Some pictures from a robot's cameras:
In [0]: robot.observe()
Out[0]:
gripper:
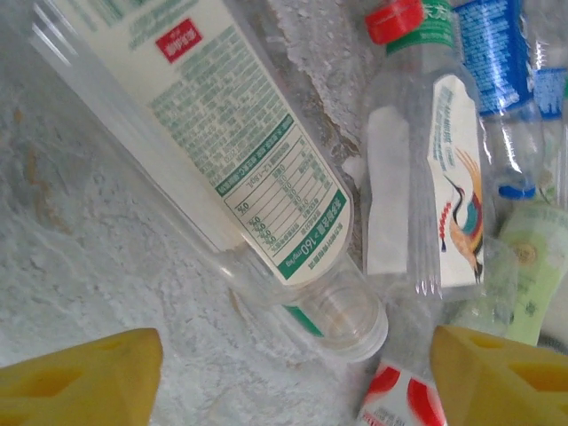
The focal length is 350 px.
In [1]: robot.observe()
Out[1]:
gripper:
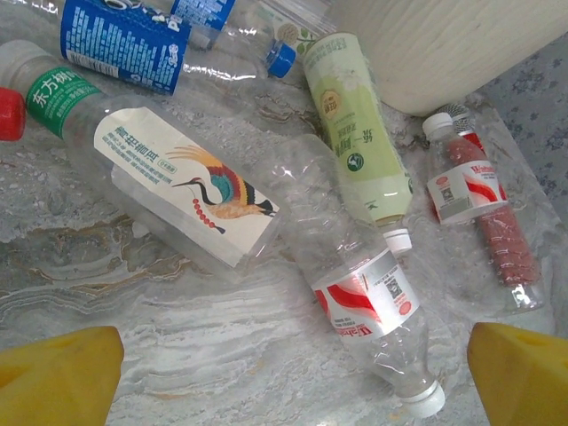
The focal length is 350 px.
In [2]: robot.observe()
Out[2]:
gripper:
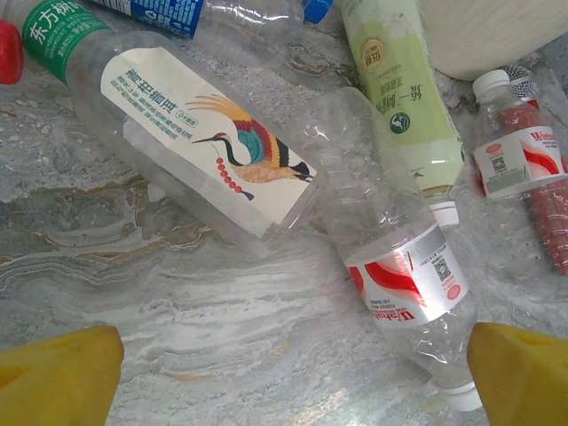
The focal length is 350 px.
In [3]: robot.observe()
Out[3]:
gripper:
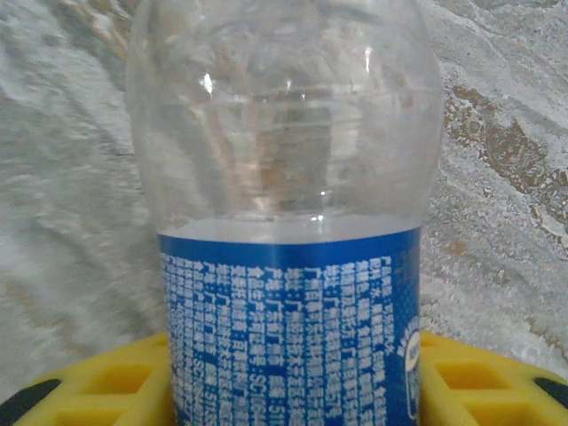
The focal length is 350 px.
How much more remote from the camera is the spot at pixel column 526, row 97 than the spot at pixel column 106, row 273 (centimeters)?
5.4
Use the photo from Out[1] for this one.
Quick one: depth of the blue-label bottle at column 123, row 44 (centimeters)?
23.5
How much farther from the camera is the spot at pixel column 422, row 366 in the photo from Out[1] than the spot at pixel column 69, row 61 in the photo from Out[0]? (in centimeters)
17.4
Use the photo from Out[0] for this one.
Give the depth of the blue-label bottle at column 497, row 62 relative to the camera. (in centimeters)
23.3
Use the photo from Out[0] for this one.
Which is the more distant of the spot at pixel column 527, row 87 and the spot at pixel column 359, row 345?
spot at pixel column 527, row 87
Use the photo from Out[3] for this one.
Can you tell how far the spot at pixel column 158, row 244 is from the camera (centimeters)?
10.8
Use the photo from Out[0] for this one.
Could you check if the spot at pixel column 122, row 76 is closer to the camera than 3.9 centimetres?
no
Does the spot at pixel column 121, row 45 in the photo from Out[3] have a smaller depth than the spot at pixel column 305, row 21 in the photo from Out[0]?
yes
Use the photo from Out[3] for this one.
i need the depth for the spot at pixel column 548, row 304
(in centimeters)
14.6
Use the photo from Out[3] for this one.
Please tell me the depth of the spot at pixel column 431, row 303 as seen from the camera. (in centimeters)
13.1
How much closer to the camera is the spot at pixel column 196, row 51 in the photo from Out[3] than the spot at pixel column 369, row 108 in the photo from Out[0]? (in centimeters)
11.0
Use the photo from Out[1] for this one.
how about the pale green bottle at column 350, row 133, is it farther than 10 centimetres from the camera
yes
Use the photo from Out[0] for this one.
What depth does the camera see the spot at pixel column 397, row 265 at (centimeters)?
19.8
